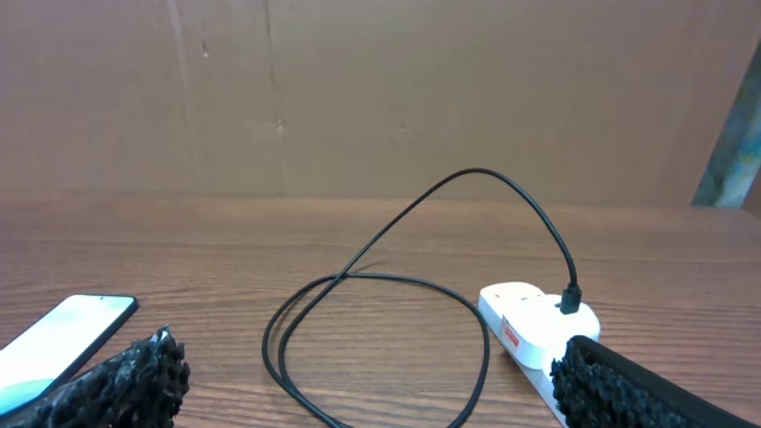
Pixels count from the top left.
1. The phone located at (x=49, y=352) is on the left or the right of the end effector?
left
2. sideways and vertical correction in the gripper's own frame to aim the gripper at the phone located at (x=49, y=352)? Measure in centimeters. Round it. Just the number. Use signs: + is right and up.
-28, -17
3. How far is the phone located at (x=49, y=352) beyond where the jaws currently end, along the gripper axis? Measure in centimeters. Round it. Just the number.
17
